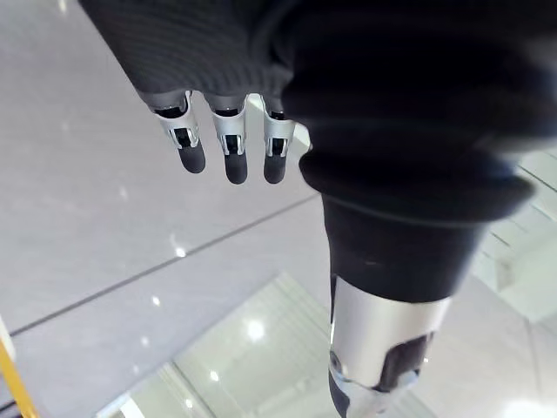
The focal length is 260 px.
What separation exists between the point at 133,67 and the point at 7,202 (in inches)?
28.20

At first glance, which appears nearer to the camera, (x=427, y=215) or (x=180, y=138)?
(x=427, y=215)

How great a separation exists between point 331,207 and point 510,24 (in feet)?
0.161

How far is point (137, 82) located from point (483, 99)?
0.079 metres

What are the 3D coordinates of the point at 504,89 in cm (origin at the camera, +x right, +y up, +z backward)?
(3.7, 2.2, -4.5)

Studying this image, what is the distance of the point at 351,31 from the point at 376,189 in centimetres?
3.1

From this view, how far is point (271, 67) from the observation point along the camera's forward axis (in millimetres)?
61

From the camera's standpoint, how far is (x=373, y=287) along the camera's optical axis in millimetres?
84

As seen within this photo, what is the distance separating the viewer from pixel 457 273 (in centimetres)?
6.8

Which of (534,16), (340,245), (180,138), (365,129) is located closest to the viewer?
(534,16)

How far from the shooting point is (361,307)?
0.089 meters

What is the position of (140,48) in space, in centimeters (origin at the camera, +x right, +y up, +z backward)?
(-3.1, 3.5, -5.5)

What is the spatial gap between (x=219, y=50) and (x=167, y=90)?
2.7 centimetres

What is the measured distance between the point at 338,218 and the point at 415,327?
0.045m

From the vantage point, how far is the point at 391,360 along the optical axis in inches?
3.80

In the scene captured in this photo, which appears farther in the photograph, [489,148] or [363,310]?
[363,310]

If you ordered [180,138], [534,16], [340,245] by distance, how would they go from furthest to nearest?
[180,138] > [340,245] > [534,16]

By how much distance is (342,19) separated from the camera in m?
0.046

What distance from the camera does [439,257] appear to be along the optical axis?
7.1cm

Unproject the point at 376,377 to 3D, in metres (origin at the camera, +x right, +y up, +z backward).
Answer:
(0.035, -0.063, -0.102)

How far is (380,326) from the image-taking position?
87 mm

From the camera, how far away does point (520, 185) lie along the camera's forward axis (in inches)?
2.00
